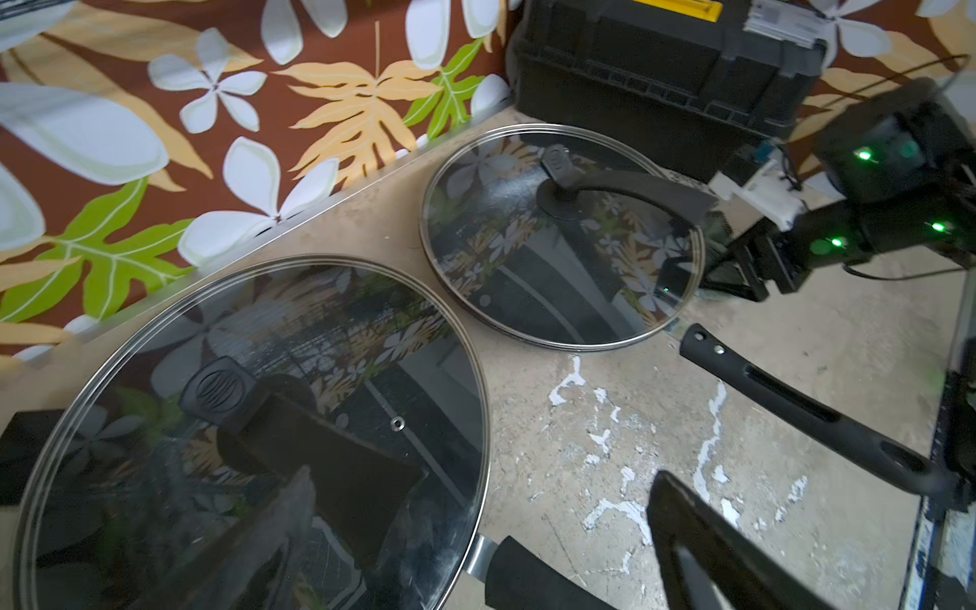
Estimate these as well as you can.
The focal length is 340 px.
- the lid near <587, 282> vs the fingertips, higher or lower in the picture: higher
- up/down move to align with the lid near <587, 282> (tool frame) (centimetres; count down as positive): 4.6
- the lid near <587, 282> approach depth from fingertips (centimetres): 23.5
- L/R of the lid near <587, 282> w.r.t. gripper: right
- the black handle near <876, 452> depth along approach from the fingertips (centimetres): 10.2
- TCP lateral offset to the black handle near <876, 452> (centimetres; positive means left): -26.8
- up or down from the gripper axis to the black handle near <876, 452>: down
